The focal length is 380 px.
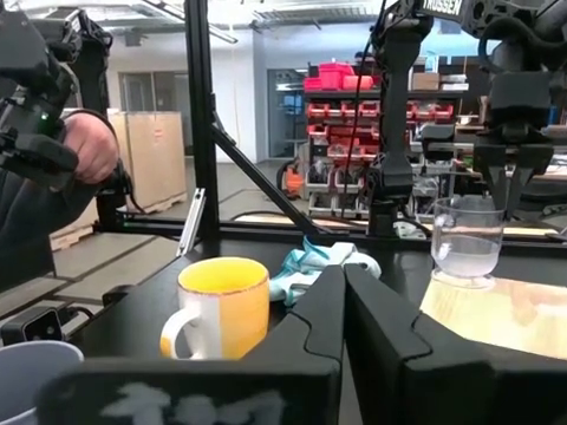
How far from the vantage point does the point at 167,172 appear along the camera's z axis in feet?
12.853

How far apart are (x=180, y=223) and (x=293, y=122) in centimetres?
439.3

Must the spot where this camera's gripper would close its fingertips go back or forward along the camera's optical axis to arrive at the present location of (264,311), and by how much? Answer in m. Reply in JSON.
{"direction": "forward", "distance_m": 0.253}

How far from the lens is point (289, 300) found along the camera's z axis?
1.617 feet

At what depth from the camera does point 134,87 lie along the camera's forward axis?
16.001ft

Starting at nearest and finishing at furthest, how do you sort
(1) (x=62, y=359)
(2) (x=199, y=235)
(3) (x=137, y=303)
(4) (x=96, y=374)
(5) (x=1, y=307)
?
(4) (x=96, y=374) < (1) (x=62, y=359) < (3) (x=137, y=303) < (2) (x=199, y=235) < (5) (x=1, y=307)

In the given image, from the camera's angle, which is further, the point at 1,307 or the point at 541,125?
the point at 1,307

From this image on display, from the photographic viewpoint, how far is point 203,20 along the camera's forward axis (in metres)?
0.714

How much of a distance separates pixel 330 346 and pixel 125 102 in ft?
17.853

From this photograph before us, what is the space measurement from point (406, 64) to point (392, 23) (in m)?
0.075

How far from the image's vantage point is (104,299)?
55.0 cm

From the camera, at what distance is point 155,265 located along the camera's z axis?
269.9 centimetres

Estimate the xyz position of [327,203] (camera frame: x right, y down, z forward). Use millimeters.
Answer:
(271, -54, 2309)

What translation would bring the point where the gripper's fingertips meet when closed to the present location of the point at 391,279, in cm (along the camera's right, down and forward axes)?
(14.8, 8.2, 46.4)

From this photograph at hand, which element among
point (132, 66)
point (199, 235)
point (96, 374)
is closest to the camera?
point (96, 374)

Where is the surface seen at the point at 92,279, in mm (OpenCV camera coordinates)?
(-1214, 426, 2499)

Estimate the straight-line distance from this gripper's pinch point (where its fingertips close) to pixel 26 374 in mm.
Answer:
276

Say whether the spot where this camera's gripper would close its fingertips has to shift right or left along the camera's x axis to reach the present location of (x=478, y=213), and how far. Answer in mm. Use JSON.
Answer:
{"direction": "right", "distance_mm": 188}

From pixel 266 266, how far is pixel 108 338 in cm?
26.5

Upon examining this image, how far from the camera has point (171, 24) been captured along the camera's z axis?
185.09 inches

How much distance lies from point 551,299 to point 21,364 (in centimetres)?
56.9

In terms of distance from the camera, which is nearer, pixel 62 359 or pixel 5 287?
pixel 62 359

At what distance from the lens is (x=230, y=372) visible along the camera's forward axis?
0.035m

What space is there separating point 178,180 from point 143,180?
47.4cm

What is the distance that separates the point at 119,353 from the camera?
0.416 meters

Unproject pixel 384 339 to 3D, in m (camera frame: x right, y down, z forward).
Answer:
(0.018, 0.022, 0.065)
